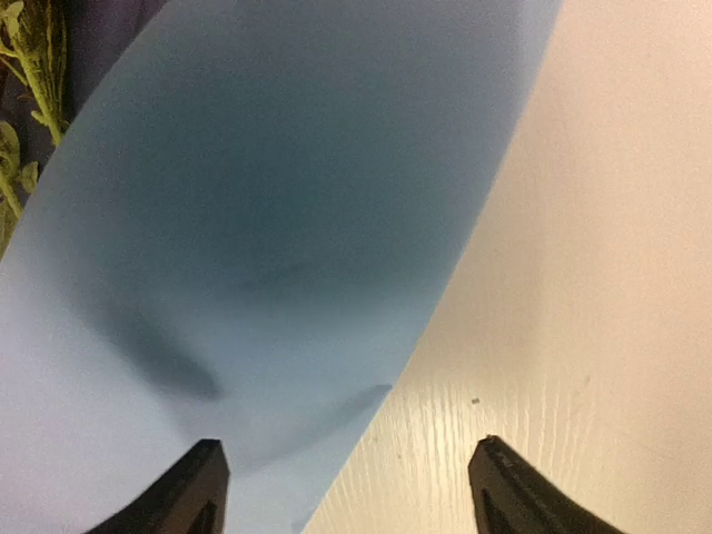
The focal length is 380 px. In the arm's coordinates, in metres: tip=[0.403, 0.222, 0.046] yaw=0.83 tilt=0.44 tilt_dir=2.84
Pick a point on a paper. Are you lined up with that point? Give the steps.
Paper: pixel (228, 264)
Going straight down, the gripper lands at: (378, 392)
Error right in the picture ~ -0.059 m
Error up in the picture ~ 0.049 m
Picture right, in the arm's axes = (cos(yaw), sin(yaw)) = (cos(0.83), sin(0.83)) = (0.675, 0.738)
Picture up, in the arm's axes = (-sin(yaw), cos(yaw)) = (-0.738, 0.675)
Move = error right * picture right + error up * picture up = -0.059 * (0.675, 0.738) + 0.049 * (-0.738, 0.675) = (-0.076, -0.010) m
Target = tip + move = (0.403, 0.222) + (-0.076, -0.010) = (0.327, 0.212) m
Length of the move = sqrt((-0.076)**2 + (-0.010)**2) = 0.077 m
Lined up (within 0.02 m)? 0.077 >= 0.02, so no
